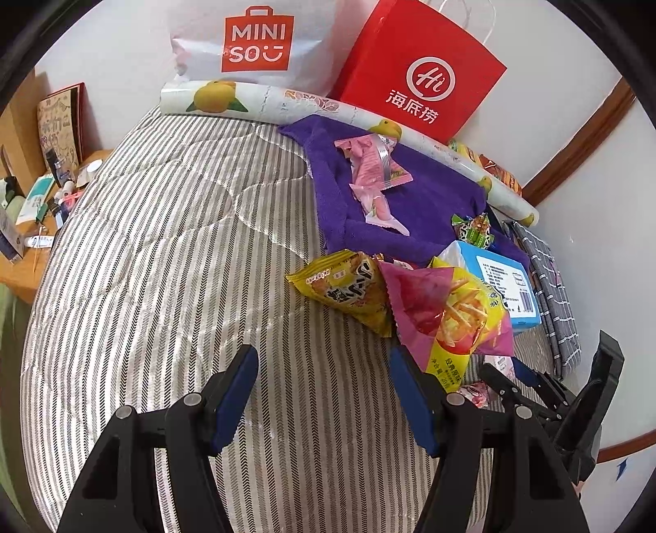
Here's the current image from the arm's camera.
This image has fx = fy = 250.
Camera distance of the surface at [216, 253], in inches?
7.3
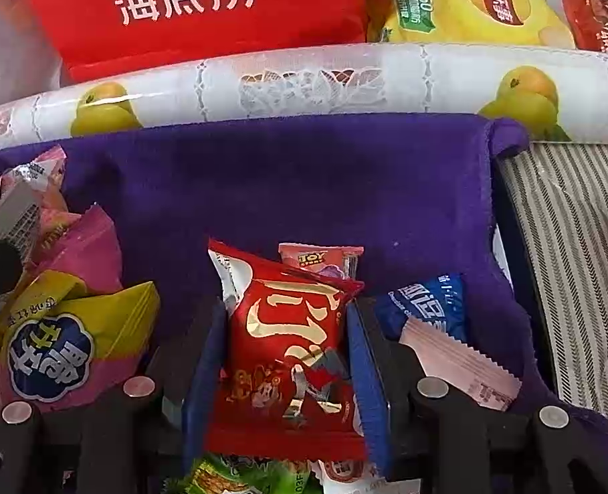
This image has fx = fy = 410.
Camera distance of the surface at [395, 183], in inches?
8.3
